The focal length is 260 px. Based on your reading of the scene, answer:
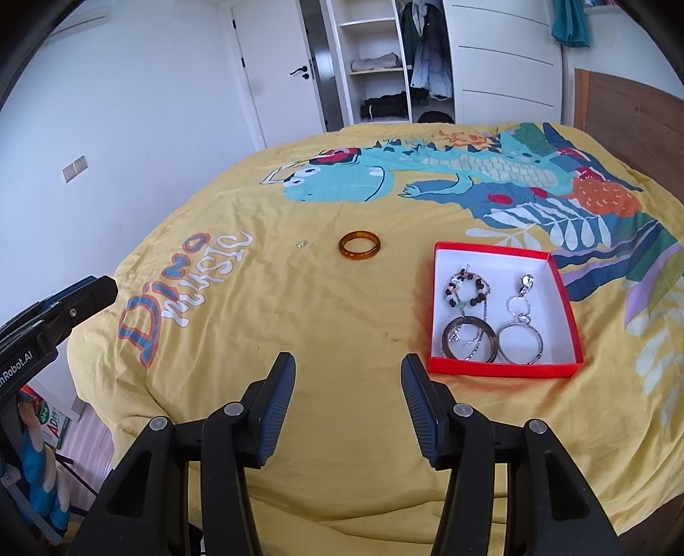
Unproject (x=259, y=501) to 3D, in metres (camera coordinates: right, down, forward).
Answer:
(-0.099, 0.233, 0.215)

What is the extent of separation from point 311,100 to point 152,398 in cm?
204.0

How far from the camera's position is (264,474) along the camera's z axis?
23.0 centimetres

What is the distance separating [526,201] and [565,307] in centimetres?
33.8

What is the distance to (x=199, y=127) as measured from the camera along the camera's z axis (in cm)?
155.2

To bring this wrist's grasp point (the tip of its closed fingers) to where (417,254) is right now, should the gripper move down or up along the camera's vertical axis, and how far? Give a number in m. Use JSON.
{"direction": "up", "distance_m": 0.101}

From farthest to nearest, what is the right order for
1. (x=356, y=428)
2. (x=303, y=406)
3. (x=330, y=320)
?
(x=330, y=320), (x=303, y=406), (x=356, y=428)

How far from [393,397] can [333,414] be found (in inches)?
2.75

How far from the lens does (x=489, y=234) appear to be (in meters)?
0.436

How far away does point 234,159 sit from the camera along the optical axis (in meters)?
2.017

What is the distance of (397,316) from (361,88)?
1849 mm

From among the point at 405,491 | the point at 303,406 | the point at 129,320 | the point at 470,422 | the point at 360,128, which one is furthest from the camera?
the point at 360,128

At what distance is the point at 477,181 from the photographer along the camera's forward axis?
590 mm

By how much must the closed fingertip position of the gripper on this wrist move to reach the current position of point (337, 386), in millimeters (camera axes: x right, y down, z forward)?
(-13, 74, 169)

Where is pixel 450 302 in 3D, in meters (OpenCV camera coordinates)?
(0.143, 0.013, 0.350)

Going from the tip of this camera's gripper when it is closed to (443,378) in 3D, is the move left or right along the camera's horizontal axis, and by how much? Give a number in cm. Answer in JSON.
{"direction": "right", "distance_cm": 10.8}

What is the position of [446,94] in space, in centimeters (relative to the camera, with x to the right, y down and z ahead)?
(58.3, -117.9, 116.5)

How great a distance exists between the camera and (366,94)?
1561mm

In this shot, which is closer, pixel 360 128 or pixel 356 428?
pixel 356 428

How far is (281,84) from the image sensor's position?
1577 millimetres

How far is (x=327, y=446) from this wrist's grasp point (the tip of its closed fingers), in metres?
0.174

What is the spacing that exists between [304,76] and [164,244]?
64.61 inches

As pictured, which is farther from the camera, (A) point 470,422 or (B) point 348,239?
(B) point 348,239

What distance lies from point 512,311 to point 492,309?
3.1 cm

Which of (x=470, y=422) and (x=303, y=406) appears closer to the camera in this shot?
(x=470, y=422)

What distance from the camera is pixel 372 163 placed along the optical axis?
766mm

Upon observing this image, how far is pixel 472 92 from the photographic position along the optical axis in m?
1.088
